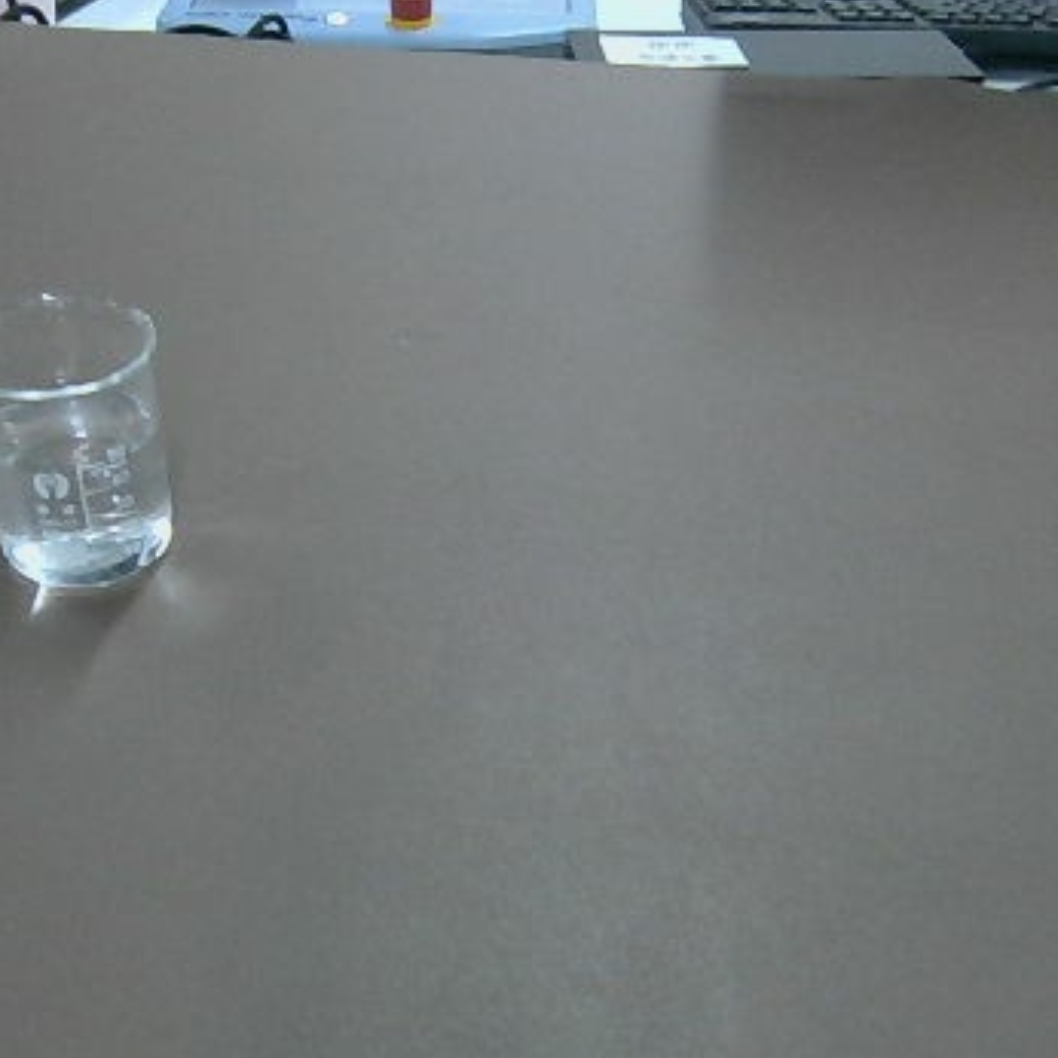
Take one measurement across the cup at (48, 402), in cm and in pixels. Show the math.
True span: about 7.5 cm
Opposite edges: (38, 294), (66, 586)
Span in pixels = sqrt((66 - 38)^2 + (586 - 294)^2) = 293 px
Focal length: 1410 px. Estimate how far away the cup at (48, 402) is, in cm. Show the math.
Depth = focal length * true span / span in pixels = 1410 * 7.5 / 293 = 36.1 cm
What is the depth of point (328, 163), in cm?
58.2
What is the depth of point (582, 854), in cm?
29.8
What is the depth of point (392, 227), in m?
0.54
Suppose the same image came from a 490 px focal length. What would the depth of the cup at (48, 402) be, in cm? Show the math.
Depth = focal length * true span / span in pixels = 490 * 7.5 / 293 = 12.5 cm
